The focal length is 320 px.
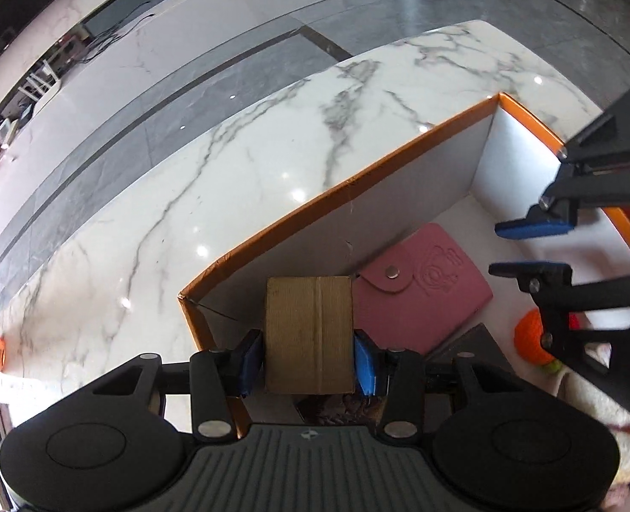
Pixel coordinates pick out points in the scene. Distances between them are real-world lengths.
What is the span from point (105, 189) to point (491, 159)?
4.038 ft

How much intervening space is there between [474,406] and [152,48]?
1.55 metres

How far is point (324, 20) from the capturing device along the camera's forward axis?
1.11 meters

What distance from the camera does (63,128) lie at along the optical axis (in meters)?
1.07

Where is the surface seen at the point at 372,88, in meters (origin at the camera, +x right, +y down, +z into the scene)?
(0.066, -0.191, 0.323)

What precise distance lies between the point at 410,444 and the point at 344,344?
0.08m

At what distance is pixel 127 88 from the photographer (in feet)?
3.69

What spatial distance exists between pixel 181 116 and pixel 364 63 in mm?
936

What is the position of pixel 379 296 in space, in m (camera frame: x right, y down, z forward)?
(0.044, 0.028, 0.214)

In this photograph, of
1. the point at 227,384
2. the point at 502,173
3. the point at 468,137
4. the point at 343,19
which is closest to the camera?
the point at 227,384

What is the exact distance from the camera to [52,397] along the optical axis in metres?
0.27

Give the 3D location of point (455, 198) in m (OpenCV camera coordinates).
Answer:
(0.114, -0.047, 0.237)

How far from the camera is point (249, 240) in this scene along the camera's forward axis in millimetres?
143

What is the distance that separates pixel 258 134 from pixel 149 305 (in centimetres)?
21.5

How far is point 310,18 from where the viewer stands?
1.14 m

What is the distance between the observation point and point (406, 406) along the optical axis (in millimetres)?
68

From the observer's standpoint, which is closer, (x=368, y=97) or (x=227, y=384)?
(x=227, y=384)

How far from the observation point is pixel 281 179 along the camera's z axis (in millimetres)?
299

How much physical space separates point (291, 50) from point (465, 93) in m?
1.01

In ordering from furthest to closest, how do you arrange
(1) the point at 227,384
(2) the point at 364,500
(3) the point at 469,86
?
1. (3) the point at 469,86
2. (1) the point at 227,384
3. (2) the point at 364,500

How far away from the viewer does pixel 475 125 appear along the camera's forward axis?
165 mm

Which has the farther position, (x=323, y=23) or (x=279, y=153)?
(x=323, y=23)

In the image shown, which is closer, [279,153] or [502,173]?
[502,173]
